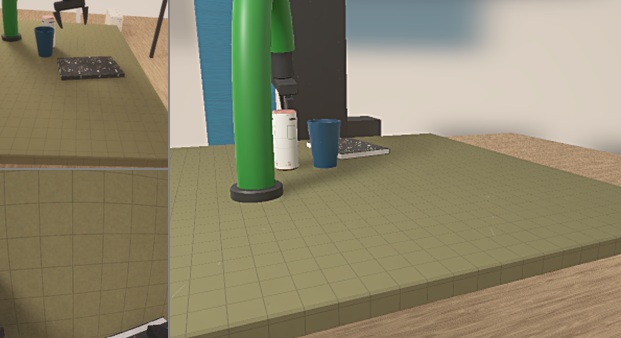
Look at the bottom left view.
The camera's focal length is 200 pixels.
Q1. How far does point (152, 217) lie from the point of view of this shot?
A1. roughly 22.5 cm

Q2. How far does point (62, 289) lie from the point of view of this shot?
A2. roughly 21.8 cm

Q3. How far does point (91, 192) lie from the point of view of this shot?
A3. roughly 20.0 cm

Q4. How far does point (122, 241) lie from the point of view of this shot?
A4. roughly 22.3 cm

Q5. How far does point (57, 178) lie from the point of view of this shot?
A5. roughly 18.7 cm

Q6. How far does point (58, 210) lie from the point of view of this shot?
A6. roughly 19.6 cm

